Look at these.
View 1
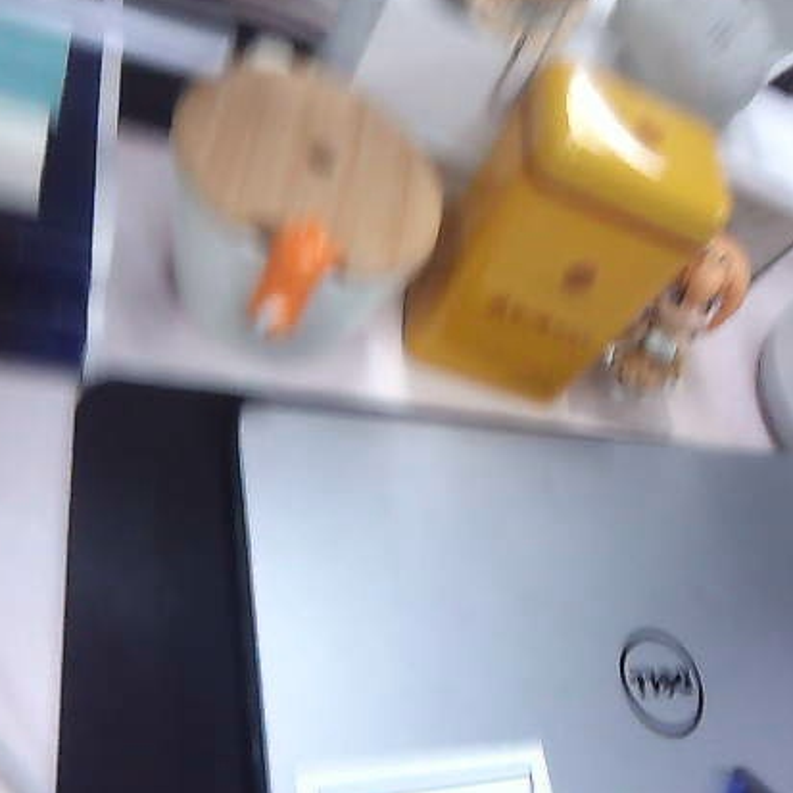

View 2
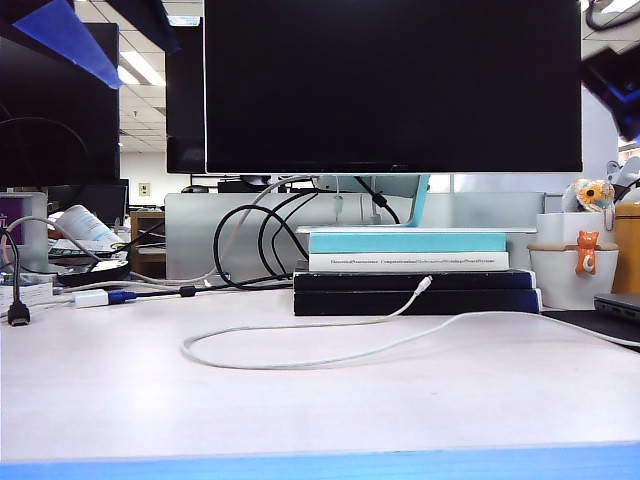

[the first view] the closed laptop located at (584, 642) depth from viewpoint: 34.9 cm
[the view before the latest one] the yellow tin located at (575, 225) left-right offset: 5.6 cm to the right
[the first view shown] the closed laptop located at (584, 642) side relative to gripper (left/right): right
